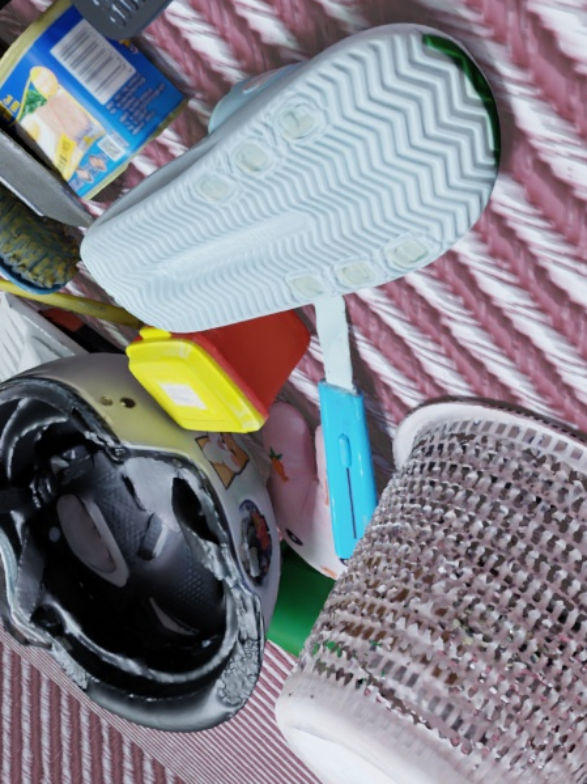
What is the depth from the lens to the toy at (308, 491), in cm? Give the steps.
Edge pixels: (287, 402), (313, 569)
True span across the line of sight ≈ 11.8 cm
Apparent span = sqrt((313 - 287)^2 + (569 - 402)^2) = 169 px
Focal length ≈ 1200 px
Depth = focal length * true span / apparent span = 1200 * 11.8 / 169 = 83.8 cm
